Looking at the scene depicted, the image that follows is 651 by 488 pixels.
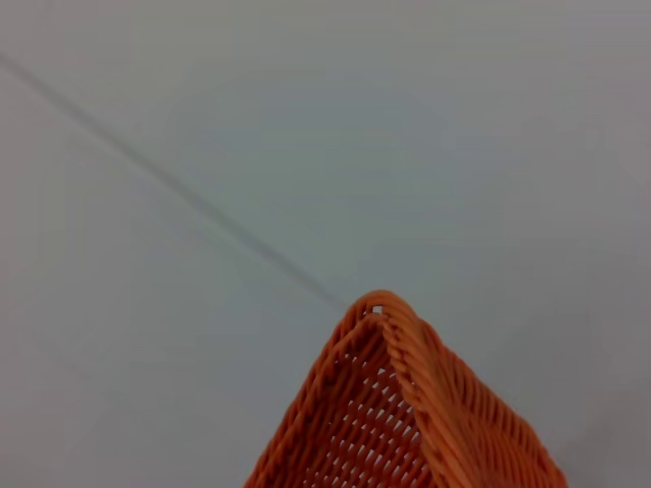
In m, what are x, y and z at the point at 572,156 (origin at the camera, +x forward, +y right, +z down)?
(0.302, 0.117, -0.044)

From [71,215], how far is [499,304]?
258 mm

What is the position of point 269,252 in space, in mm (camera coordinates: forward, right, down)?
(343, -35, 4)

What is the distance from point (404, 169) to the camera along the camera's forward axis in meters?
0.323

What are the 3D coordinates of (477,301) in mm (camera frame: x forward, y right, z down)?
(309, 73, 28)

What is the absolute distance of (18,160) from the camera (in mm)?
392

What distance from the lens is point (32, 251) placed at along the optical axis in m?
0.387

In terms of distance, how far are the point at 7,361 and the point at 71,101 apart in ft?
0.548

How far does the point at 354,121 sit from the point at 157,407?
19.8 centimetres

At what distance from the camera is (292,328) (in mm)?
337

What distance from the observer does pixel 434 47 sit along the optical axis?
324mm

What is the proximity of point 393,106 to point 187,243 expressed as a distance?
0.460ft

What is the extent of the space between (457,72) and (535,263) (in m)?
0.106

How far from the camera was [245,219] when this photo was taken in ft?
1.141

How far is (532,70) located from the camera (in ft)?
1.017

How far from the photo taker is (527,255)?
0.304 metres

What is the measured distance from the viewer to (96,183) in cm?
37.7

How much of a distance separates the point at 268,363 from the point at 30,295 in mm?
163
